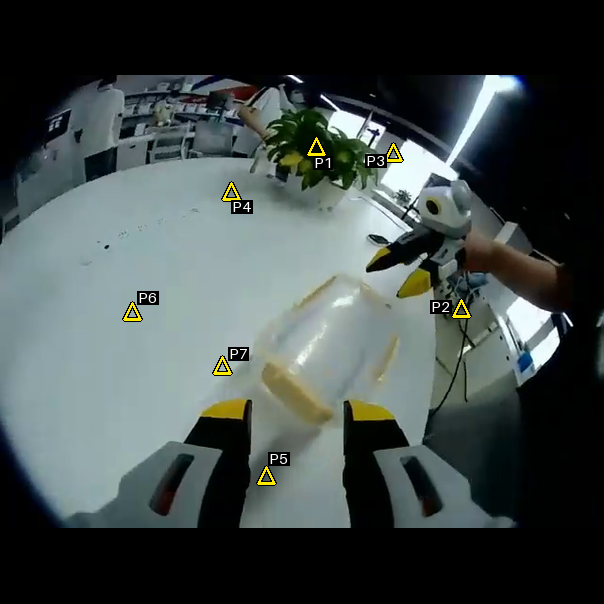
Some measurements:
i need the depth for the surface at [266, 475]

About 5.4 in from the camera.

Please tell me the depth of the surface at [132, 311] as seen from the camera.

The camera is 7.1 in from the surface at [132, 311].

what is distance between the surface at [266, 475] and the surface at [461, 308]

They're about 177.1 in apart.

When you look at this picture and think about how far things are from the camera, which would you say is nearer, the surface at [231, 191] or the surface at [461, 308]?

The surface at [231, 191], I think.

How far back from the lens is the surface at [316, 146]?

16.9 in, roughly.

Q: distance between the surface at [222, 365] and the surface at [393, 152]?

Approximately 233.7 in.

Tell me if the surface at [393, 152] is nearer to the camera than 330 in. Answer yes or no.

Yes

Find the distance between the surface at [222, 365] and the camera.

About 7.7 in.

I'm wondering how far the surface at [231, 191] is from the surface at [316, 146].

11.1 in or so.

